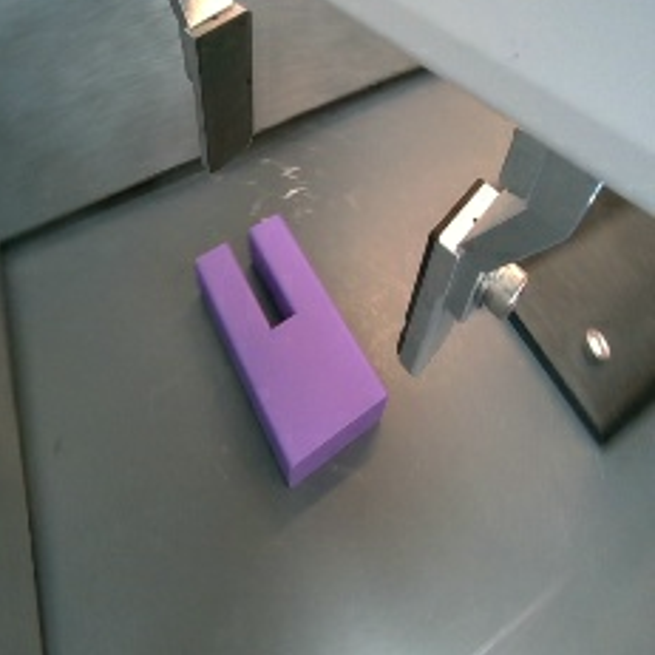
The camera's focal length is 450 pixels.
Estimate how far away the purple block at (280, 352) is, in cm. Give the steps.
Actual size ≈ 5.3 cm
Opposite edges: (240, 373), (341, 322)
Apparent size = √((341 - 240)² + (373 - 322)²) = 113 px
Depth = focal length × actual size / apparent size = 450 × 5.3 / 113 = 21.1 cm
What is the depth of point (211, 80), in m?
0.141
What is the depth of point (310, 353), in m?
0.211
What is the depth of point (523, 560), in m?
0.189
